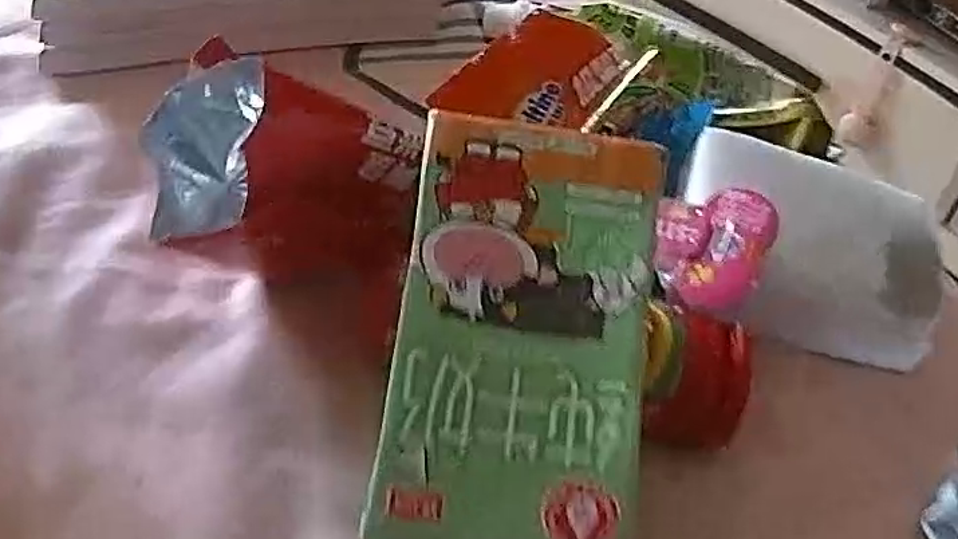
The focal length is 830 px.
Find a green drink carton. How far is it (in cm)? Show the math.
Pixel: (508, 449)
Endpoints: (400, 328), (642, 368)
Size in the image = √((642 − 400)² + (368 − 328)²) = 245 px
Physical size ≈ 4.4 cm
Depth = focal length × physical size ÷ size in the image = 830 × 4.4 ÷ 245 = 14.9 cm
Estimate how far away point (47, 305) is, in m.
0.190
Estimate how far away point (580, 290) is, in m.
0.150
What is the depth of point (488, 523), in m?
0.138
